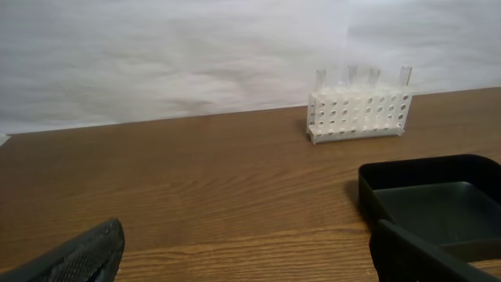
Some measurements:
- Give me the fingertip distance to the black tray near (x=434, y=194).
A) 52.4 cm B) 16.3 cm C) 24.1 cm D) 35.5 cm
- D)
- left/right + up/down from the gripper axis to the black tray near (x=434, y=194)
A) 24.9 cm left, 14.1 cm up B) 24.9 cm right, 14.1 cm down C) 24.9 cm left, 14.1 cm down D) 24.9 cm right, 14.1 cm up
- B)
